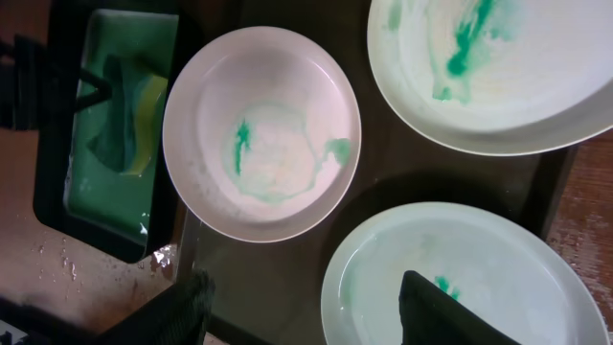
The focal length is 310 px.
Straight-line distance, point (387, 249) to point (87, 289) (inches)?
Approximately 15.4in.
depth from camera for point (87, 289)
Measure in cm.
Approximately 40.2cm.
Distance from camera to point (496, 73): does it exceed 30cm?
Nope.
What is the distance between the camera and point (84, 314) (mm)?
Approximately 405mm.
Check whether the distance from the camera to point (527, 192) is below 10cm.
Nope.
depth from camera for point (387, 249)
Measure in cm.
Approximately 25.7cm.
